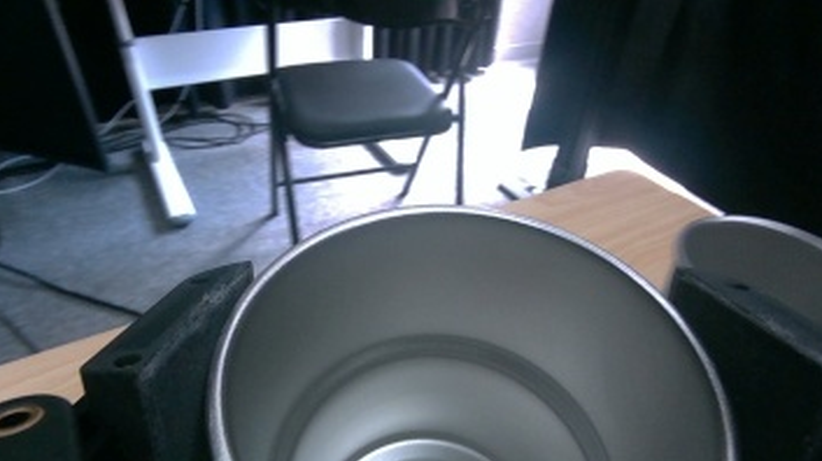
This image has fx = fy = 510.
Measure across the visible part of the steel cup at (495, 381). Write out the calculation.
Actual span ≈ 6.8 cm
Edge pixels: (213, 381), (716, 381)
Span in the image = 716 − 213 = 503 px
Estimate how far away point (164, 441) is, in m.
0.067
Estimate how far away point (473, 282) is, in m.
0.098
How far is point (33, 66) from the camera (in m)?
1.253
